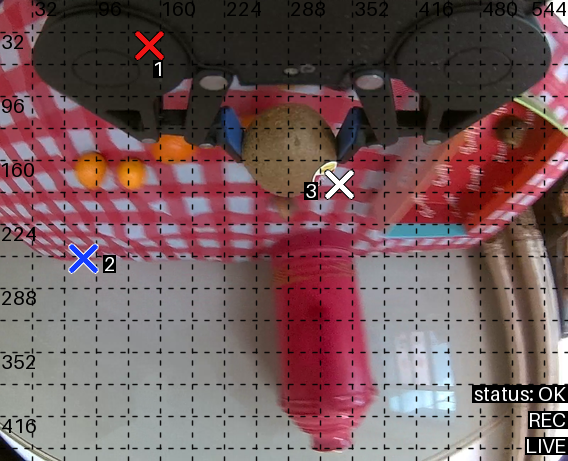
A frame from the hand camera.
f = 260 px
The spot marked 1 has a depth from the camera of 4.0 centimeters.
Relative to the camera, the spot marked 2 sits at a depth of 45.5 centimeters.
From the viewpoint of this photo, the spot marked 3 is 32.4 centimeters away.
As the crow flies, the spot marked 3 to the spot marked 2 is 55.5 centimeters.
